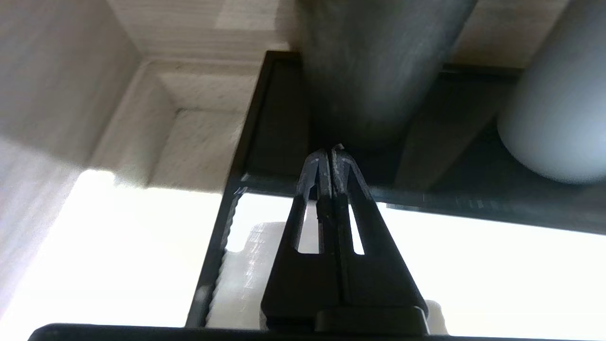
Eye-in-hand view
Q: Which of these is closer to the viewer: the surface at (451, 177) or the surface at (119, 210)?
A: When the surface at (451, 177) and the surface at (119, 210) are compared by distance to the camera, the closer is the surface at (451, 177).
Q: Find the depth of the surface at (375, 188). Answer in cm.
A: The surface at (375, 188) is at a depth of 17 cm.
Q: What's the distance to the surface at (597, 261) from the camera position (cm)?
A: The distance from the camera to the surface at (597, 261) is 15 cm.
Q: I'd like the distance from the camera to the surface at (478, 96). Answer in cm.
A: The distance from the camera to the surface at (478, 96) comes out to 20 cm.
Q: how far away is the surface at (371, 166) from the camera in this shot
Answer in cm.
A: In camera coordinates, the surface at (371, 166) has a depth of 18 cm.
